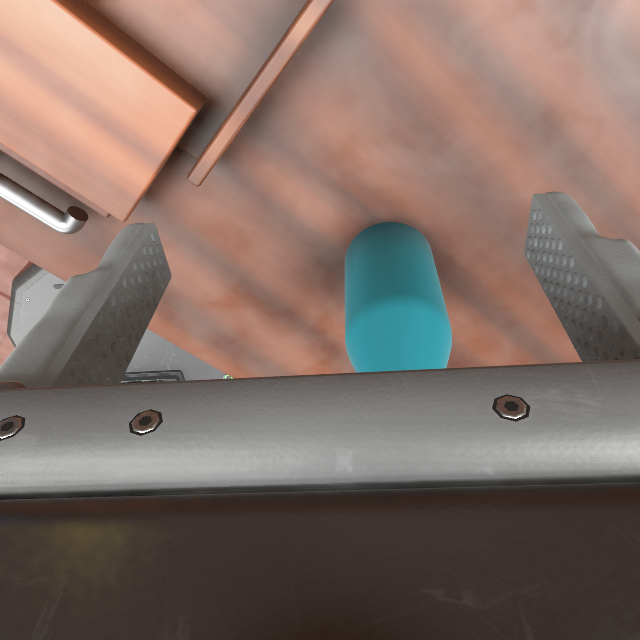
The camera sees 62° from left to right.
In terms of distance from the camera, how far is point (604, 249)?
0.399ft

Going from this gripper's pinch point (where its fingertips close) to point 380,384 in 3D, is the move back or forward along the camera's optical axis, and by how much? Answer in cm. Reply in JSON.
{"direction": "back", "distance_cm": 8.6}

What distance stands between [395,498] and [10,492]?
0.162 ft

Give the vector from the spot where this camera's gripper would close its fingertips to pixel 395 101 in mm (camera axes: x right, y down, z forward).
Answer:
(34, -93, 123)

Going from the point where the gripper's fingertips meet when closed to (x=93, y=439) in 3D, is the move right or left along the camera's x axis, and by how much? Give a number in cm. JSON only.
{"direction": "left", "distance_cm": 3.8}

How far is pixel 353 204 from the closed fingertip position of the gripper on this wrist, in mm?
167

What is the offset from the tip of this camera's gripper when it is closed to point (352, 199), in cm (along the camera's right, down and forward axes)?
(1.3, -4.8, 15.8)

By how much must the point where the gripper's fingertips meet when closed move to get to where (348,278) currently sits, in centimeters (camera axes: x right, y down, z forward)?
(1.0, 0.1, 14.5)

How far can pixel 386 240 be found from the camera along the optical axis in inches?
12.06

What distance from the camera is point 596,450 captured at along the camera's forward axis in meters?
0.064

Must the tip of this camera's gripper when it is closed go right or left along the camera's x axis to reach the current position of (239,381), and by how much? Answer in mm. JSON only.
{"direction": "left", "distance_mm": 18}

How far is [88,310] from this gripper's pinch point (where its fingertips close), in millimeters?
75

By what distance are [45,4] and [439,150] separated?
20.6 centimetres

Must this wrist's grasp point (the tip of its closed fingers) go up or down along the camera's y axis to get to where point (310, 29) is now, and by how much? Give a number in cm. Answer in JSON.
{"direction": "up", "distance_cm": 10.3}

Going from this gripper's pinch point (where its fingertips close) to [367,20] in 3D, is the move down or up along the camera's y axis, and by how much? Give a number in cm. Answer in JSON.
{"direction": "up", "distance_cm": 12.3}

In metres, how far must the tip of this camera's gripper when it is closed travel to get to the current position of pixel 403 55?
0.159

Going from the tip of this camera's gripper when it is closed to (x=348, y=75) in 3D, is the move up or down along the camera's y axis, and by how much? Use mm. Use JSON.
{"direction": "up", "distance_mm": 103}

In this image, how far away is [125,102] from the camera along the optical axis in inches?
10.28

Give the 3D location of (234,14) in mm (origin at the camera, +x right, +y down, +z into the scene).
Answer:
(-42, -151, 261)

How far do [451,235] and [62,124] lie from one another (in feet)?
0.748
